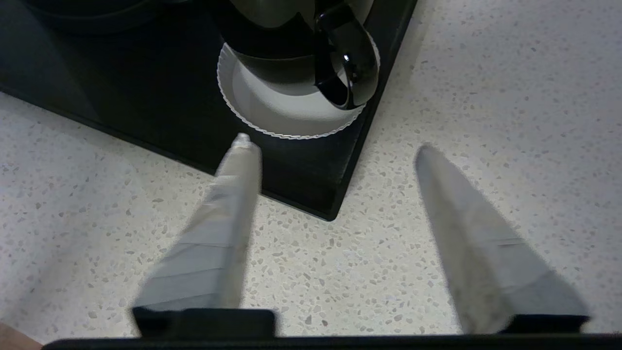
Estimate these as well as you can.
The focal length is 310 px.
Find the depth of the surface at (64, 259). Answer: approx. 179 mm
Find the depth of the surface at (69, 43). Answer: approx. 222 mm
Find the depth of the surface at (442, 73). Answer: approx. 209 mm
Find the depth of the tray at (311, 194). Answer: approx. 182 mm
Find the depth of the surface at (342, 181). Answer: approx. 184 mm
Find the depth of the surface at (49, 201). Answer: approx. 190 mm
